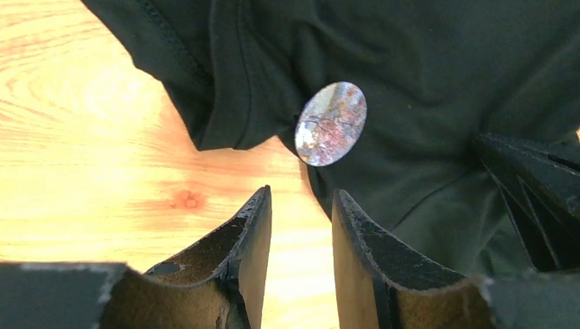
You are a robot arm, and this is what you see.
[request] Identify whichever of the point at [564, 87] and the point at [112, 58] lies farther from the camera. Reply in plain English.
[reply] Out of the point at [564, 87] and the point at [112, 58], the one further from the camera is the point at [564, 87].
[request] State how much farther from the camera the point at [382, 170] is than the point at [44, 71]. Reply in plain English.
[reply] The distance from the camera to the point at [382, 170] exceeds that to the point at [44, 71] by 5.1 centimeters.
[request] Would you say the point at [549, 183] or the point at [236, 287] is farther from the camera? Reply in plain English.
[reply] Between the point at [549, 183] and the point at [236, 287], the greater distance from the camera belongs to the point at [549, 183].
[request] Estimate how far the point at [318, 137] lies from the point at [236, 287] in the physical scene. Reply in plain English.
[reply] The estimated distance from the point at [318, 137] to the point at [236, 287] is 13.2 centimeters.
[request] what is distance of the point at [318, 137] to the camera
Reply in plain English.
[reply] The point at [318, 137] has a depth from the camera of 19.1 centimeters.
